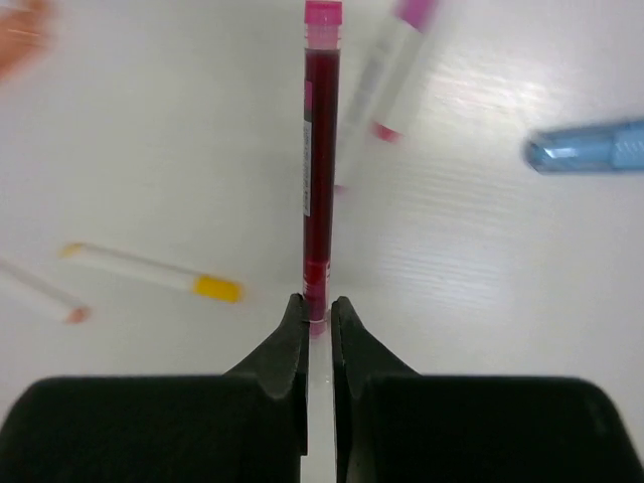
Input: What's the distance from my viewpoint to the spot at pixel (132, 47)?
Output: 20.9 centimeters
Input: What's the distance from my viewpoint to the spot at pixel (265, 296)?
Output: 25.9 centimeters
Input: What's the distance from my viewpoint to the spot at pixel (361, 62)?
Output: 19.7 centimeters
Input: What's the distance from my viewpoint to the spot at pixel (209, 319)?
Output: 27.3 centimeters
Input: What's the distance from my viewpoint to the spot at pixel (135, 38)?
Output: 20.7 centimeters
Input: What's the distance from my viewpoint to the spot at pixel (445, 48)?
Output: 19.0 centimeters
